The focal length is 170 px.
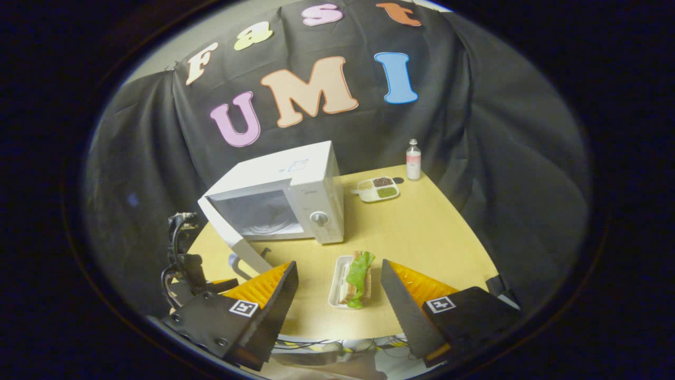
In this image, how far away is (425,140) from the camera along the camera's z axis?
71.0 cm

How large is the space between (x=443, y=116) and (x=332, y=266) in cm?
87.2

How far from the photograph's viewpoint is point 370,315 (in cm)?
27.3

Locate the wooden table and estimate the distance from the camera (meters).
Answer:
(421,233), 0.440 meters

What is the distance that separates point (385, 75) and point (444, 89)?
0.30 m

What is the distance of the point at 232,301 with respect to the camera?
62mm

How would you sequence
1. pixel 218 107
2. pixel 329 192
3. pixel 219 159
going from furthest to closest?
pixel 219 159
pixel 218 107
pixel 329 192

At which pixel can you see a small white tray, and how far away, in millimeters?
(338, 285), 356 millimeters

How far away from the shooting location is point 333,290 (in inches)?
13.24

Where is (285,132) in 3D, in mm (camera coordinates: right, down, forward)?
(-239, -323, 699)

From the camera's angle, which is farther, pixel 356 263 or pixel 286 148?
pixel 286 148

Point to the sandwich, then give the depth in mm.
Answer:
(357, 275), 265 mm

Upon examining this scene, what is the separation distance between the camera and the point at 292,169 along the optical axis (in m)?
0.42

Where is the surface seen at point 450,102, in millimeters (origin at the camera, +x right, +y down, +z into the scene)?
(554, -513, 566)

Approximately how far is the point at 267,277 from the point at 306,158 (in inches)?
16.31

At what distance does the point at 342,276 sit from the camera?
0.38 metres

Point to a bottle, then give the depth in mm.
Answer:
(413, 159), 616 mm

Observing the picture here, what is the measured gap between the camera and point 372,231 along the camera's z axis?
1.637 ft

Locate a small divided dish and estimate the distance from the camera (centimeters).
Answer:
[377,189], 65.7 centimeters

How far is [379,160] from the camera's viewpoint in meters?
0.79

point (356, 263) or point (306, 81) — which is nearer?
point (356, 263)

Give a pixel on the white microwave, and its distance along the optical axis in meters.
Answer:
(295,184), 0.363 meters

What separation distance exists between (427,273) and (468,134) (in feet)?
2.72
